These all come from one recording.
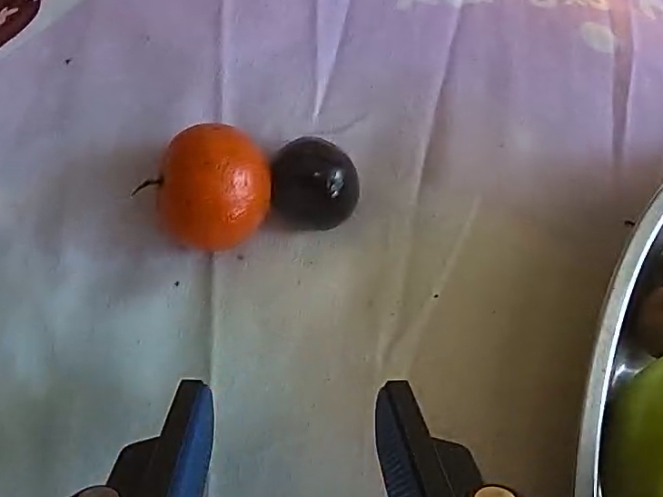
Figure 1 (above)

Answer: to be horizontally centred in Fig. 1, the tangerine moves right.
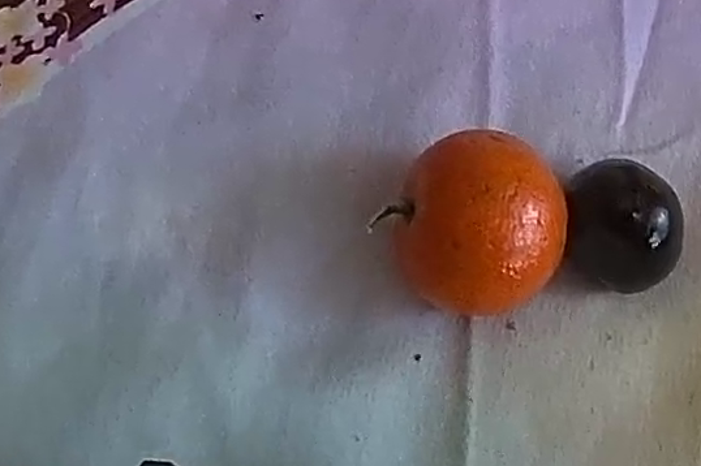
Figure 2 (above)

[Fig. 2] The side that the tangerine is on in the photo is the right.
